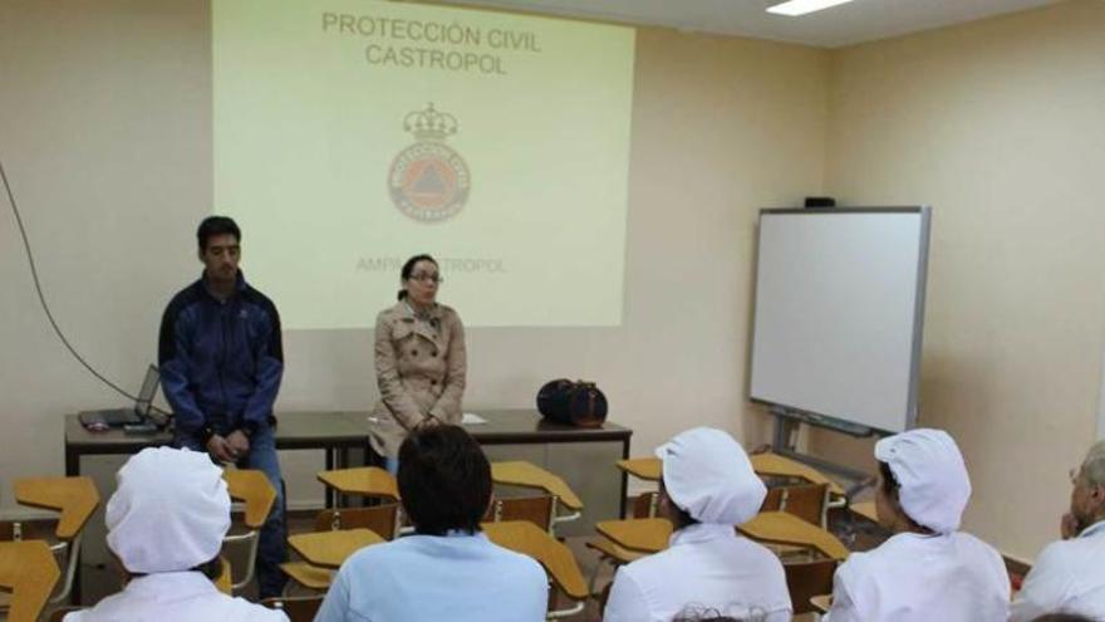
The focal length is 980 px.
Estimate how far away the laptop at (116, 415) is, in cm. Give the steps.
Edge pixels: (78, 418), (161, 418)
Real size ~ 37.9 cm
Apparent size = 161 - 78 = 83 px
Distance from the camera = focal length * real size / apparent size = 980 * 37.9 / 83 = 447.5 cm
